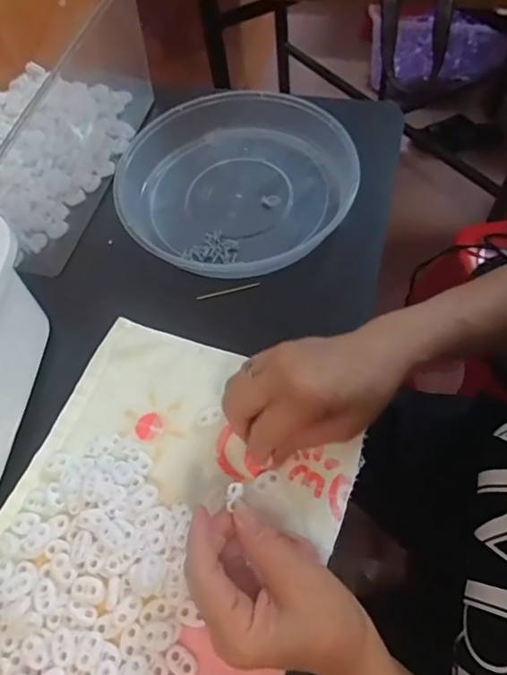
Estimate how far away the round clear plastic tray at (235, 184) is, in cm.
50.9
